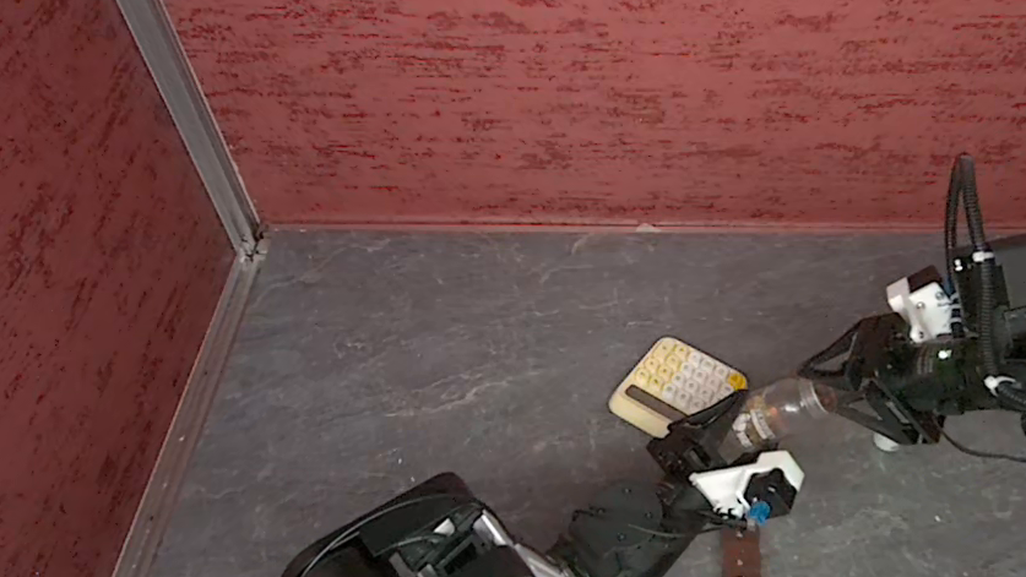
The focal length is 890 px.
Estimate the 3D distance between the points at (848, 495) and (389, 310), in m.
0.618
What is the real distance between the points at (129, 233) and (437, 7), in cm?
43.2
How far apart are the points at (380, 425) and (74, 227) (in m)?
0.377
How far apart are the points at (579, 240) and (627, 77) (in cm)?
25.8
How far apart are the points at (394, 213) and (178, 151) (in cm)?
28.0
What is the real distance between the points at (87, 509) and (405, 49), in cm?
60.9
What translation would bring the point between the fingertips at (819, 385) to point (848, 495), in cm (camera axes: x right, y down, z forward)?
7.2, 13.7, 18.6
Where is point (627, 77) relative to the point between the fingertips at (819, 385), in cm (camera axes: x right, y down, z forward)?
-17.5, -34.9, 27.1
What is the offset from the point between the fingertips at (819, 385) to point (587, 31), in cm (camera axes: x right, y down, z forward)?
-21.9, -38.9, 22.1
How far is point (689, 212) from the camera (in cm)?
125.2
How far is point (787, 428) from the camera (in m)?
0.798
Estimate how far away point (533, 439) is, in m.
1.033
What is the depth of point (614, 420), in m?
1.041
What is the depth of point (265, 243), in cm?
126.1
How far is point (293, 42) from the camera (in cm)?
104.1
